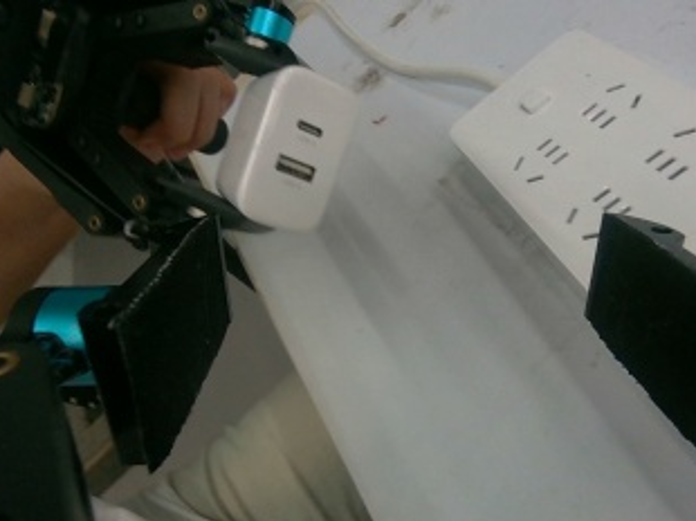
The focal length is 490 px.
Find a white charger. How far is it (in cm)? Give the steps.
Location: (295, 115)
Edges: (245, 214), (315, 73)
Span in pixels = √((315 - 245)² + (214 - 73)²) = 157 px
True span ≈ 4.6 cm
Distance from the camera = focal length · true span / span in pixels = 490 · 4.6 / 157 = 14.4 cm
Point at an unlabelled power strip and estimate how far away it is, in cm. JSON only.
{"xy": [593, 140], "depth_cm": 21.8}
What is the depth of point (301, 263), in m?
0.338
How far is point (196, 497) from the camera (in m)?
0.431
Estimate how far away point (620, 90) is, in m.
0.222
